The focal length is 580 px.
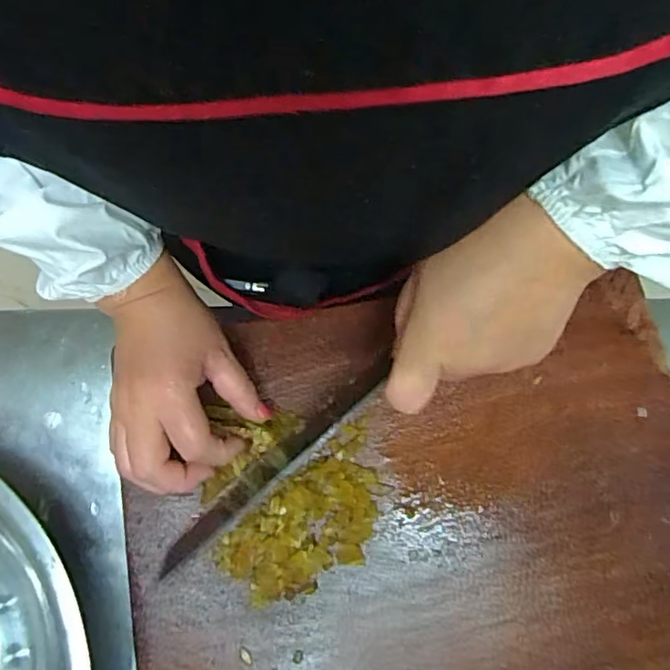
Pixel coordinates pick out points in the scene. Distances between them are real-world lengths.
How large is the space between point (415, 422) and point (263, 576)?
0.144m

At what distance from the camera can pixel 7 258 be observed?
3.997ft

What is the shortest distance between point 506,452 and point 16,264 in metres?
1.173

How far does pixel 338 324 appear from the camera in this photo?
1.394ft

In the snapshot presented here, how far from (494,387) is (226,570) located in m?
0.220

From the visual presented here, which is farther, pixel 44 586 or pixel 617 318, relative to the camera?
pixel 617 318

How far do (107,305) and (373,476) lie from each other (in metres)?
0.212

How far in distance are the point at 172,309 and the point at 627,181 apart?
0.255m

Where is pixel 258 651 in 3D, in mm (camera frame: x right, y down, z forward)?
(-49, 198, 385)

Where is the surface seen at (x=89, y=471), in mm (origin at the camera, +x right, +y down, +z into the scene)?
(-182, 99, 430)

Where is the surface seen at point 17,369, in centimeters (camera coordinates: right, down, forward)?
(-24.5, 2.6, 43.9)

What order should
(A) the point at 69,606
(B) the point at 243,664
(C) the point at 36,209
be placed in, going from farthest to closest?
(B) the point at 243,664, (A) the point at 69,606, (C) the point at 36,209

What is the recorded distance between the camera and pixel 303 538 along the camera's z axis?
0.391 m

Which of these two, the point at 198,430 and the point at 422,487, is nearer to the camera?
the point at 198,430

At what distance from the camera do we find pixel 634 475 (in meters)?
0.418

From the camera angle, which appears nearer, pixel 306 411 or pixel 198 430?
pixel 198 430

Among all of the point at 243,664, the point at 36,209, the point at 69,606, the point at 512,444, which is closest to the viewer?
the point at 36,209

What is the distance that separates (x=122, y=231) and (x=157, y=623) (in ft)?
0.820

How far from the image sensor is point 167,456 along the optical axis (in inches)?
13.83

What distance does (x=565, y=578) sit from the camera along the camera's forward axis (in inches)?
16.04

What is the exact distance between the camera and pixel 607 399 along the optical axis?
1.408 ft

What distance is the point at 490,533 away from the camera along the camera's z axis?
41.0 cm

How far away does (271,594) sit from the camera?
39.1 cm
